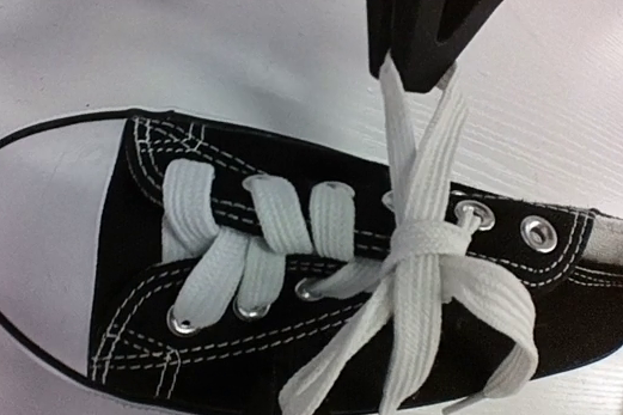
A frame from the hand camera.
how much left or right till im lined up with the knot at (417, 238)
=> It comes to 0.025 metres right.
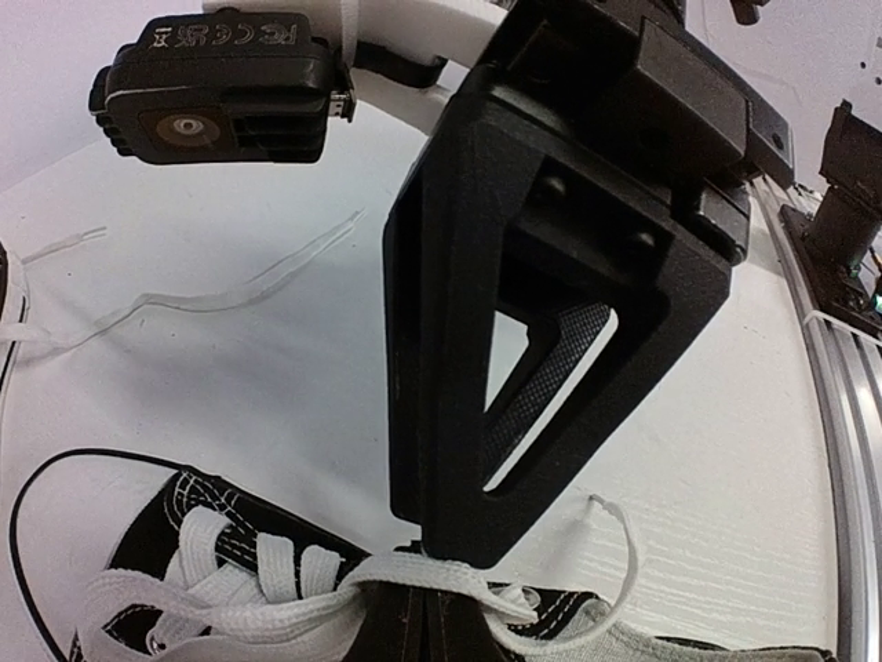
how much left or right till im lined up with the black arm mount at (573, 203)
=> It comes to 0.025 metres right.
